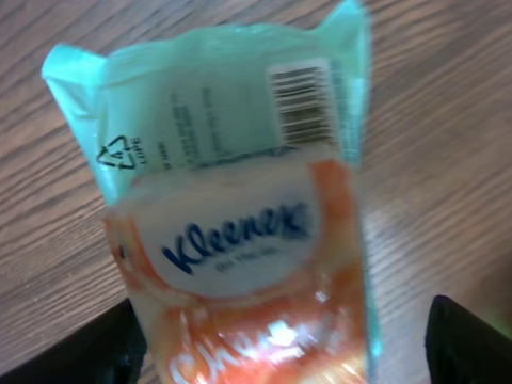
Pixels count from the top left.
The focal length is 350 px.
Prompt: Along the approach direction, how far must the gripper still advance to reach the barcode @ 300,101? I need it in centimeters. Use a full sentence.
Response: In the gripper's forward direction, the gap from the tips to the barcode @ 300,101 measures 1.9 cm.

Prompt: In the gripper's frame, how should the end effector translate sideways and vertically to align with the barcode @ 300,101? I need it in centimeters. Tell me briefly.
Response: Move 0.6 cm right and 5.4 cm up.

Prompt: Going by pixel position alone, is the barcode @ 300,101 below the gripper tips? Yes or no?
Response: No.

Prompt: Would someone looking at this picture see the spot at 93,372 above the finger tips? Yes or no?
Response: No.

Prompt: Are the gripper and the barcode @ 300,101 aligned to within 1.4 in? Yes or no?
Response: No

